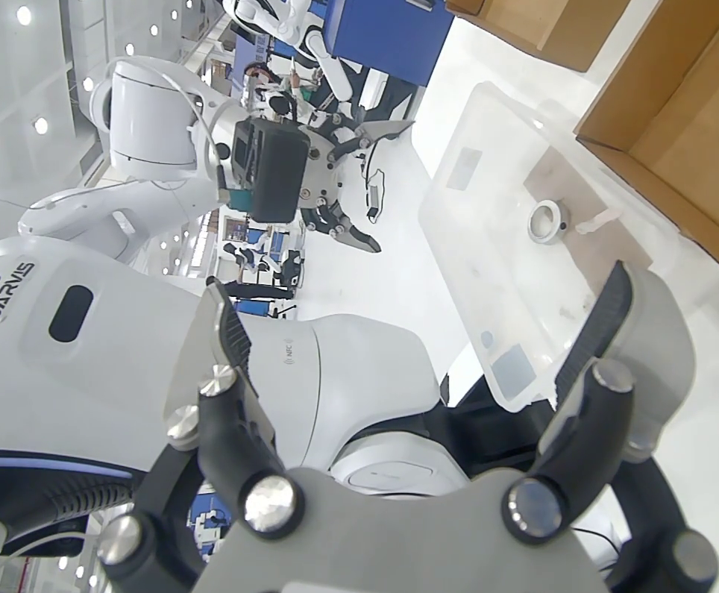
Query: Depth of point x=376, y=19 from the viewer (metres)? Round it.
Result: 1.23
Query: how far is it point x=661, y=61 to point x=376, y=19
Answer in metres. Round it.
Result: 1.33
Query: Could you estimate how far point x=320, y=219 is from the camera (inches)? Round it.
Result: 14
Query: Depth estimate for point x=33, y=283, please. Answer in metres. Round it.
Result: 0.36
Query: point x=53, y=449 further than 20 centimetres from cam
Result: yep
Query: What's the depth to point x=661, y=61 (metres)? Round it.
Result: 0.23
